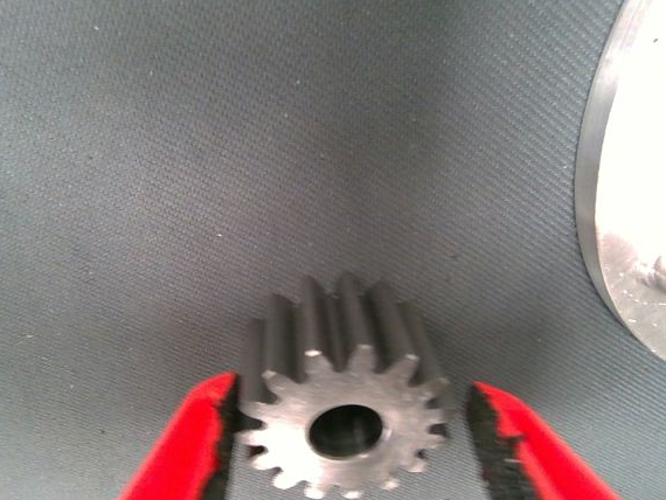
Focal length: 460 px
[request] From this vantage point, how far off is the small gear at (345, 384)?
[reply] Around 7.9 centimetres.
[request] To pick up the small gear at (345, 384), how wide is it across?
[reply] Around 3.7 centimetres across.
